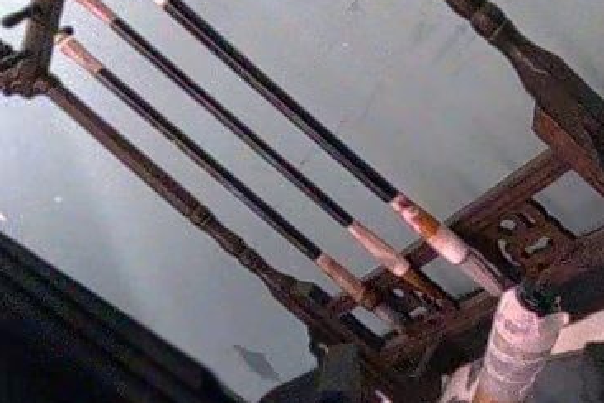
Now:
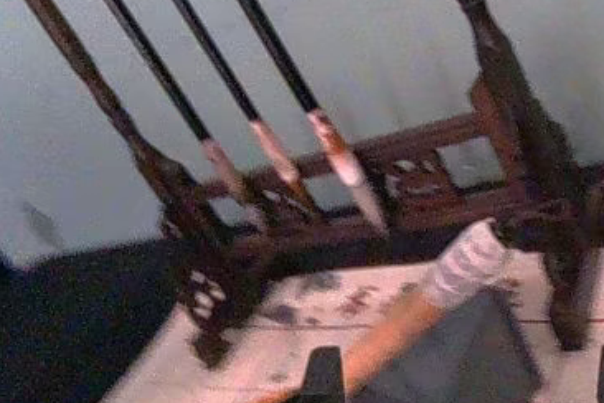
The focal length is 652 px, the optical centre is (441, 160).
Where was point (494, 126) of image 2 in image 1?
[574, 155]
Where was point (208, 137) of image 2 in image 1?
[320, 253]
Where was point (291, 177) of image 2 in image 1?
[402, 270]
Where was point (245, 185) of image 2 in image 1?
[367, 290]
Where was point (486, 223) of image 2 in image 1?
[513, 292]
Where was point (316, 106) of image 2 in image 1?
[396, 193]
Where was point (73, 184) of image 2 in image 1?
[266, 320]
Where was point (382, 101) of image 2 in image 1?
[493, 160]
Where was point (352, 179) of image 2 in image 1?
[455, 256]
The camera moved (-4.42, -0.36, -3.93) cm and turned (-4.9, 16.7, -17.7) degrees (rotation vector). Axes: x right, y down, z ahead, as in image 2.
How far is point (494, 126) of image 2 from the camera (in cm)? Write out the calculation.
Same point in image 1: (574, 155)
Lens distortion: small
With the camera's turn undone = (574, 155) rotated by (4.9, -16.7, 17.7) degrees = (389, 111)
Shift in x = 389 - 494 = -105 px
Pixels from centre = 389 - 441 = -52 px
Depth = (focal length * move right - pixels from centre * move ahead) / shift = (652 * (-4.42) - (-52) * (-3.93)) / (-105) = (-2881.84 - 204.36) / (-105) = -3086.2 / (-105) = 29.4 cm
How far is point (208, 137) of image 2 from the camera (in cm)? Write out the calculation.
Same point in image 1: (320, 253)
Lens distortion: small
With the camera's turn undone = (320, 253) rotated by (4.9, -16.7, 17.7) degrees = (93, 128)
Shift in x = 93 - 208 = -115 px
Pixels from centre = 93 - 441 = -348 px
Depth = (focal length * move right - pixels from centre * move ahead) / shift = (652 * (-4.42) - (-348) * (-3.93)) / (-115) = (-2881.84 - 1367.64) / (-115) = -4249.48 / (-115) = 37.0 cm
